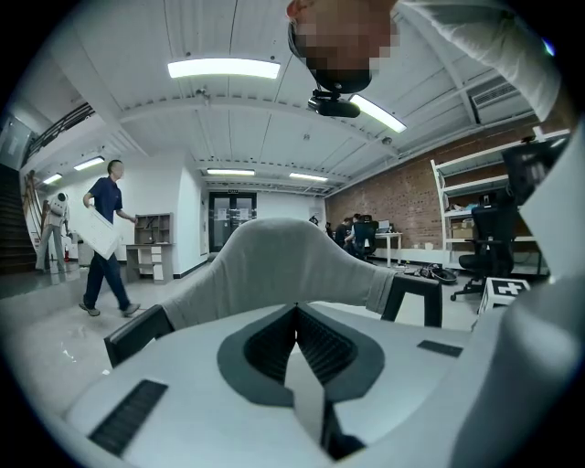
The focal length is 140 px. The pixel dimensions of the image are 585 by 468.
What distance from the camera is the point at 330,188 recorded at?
4996 mm

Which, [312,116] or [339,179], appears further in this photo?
[339,179]

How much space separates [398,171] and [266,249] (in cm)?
405.0

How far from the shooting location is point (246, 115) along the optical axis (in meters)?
1.882

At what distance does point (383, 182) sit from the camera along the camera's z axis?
3.290 m

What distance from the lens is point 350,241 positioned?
2.951 metres

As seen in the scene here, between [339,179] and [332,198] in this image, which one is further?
[332,198]

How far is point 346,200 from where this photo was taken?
4734 millimetres

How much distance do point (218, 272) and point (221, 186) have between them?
15.484 feet

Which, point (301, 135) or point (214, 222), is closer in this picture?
point (301, 135)

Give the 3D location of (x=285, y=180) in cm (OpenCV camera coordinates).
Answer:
(-23.1, -182.9, 440.0)

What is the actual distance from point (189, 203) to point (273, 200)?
103.65 inches

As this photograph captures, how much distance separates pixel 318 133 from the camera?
248.1cm

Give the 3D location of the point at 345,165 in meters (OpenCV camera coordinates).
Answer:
(1.630, -2.114, 3.768)

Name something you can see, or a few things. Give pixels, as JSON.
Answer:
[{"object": "person", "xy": [107, 196]}]

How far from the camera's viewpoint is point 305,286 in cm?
38.1

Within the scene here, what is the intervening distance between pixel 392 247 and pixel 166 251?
5.121m

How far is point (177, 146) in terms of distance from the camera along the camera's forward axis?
7.178ft
